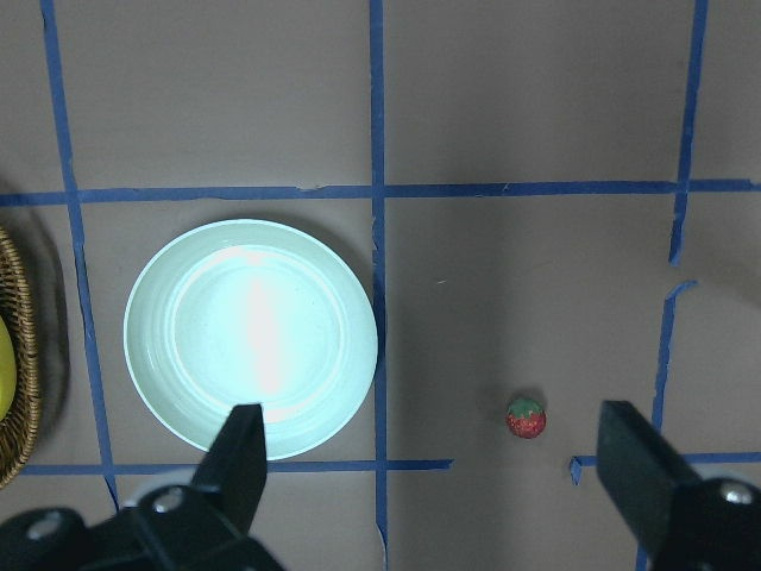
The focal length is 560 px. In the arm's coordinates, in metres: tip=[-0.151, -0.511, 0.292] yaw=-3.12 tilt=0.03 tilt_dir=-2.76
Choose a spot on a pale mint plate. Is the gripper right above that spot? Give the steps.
Pale mint plate: pixel (246, 312)
Spot straight below the gripper: (401, 261)
Gap right in the image ≈ -0.125 m
Gap up in the image ≈ -0.037 m
Image right, in the arm's axes = (cos(yaw), sin(yaw)) = (cos(-3.12), sin(-3.12)) = (-1.000, -0.022)
Image up, in the arm's axes = (-sin(yaw), cos(yaw)) = (0.022, -1.000)
Move = gap right · image right + gap up · image up = -0.125 · (-1.000, -0.022) + (-0.037) · (0.022, -1.000) = (0.124, 0.040) m
New position = tip + move = (-0.151, -0.511) + (0.124, 0.040) = (-0.027, -0.471) m
Distance to move = √(0.124² + 0.040²) = 0.130 m
Lined up (within 0.02 m)? 0.130 ≥ 0.02, so no
